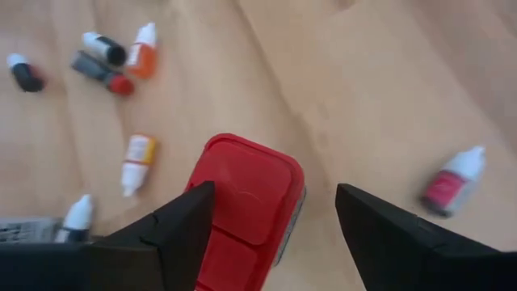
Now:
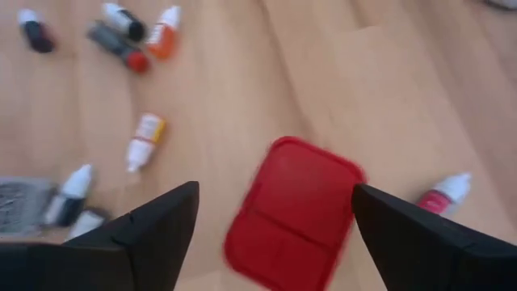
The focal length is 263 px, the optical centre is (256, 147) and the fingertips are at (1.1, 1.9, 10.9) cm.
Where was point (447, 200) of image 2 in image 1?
[459, 179]
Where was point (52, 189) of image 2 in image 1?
[57, 223]
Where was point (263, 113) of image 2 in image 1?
[252, 117]
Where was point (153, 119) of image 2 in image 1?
[142, 139]
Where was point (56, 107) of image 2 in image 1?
[52, 142]
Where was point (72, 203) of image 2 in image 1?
[77, 234]
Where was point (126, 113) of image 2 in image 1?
[117, 138]
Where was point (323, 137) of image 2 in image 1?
[318, 131]
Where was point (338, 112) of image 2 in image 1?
[331, 103]
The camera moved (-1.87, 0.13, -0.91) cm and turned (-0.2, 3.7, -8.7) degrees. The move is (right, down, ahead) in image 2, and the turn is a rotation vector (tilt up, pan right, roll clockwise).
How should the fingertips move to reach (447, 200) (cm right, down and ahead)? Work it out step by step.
In image 1: (459, 179)
Lens distortion: small
Corrected for the turn = (459, 179) rotated by (0.2, -3.7, 8.7) degrees = (426, 204)
Shift in x = 426 - 447 = -21 px
Pixels from centre = 426 - 256 = 170 px
Depth = (focal length × move right - pixels from centre × move ahead) / shift = (263 × (-1.87) - 170 × (-0.91)) / (-21) = (-491.81 - (-154.7)) / (-21) = -337.11 / (-21) = 16.1 cm
Right of the camera ≈ 11.9 cm
Down from the camera ≈ 3.3 cm
Offset = (right, down, depth) - fingertips = (11.9, 3.3, 16.1) - (1.1, 1.9, 10.9) = (10.8, 1.4, 5.2) cm
Between the fingers? no
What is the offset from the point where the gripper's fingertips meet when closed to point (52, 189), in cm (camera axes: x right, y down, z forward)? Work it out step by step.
In image 1: (57, 223)
Lens distortion: small
Corrected for the turn = (57, 223) rotated by (0.2, -3.7, 8.7) degrees = (19, 192)
Shift in x = 19 - 52 = -33 px
Pixels from centre = 19 - 256 = -237 px
Depth = (focal length × move right - pixels from centre × move ahead) / shift = (263 × (-1.87) - (-237) × (-0.91)) / (-33) = (-491.81 - 215.67) / (-33) = -707.48 / (-33) = 21.4 cm
Right of the camera ≈ -16.8 cm
Down from the camera ≈ 3.5 cm
Offset = (right, down, depth) - fingertips = (-16.8, 3.5, 21.4) - (1.1, 1.9, 10.9) = (-17.9, 1.6, 10.5) cm
Between the fingers? no
